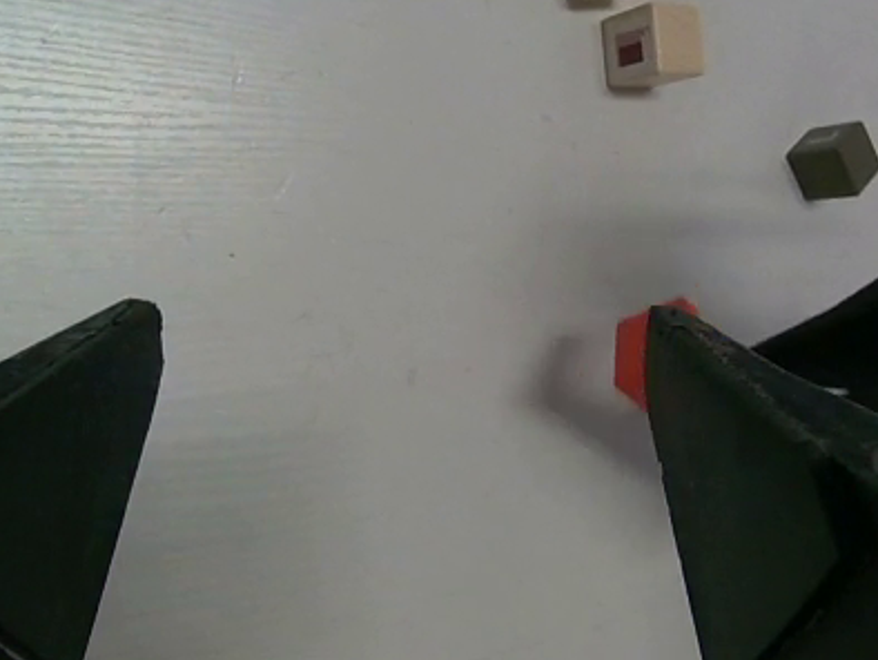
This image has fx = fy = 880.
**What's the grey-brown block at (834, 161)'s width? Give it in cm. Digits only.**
4.0

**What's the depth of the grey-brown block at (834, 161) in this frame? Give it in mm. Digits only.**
432

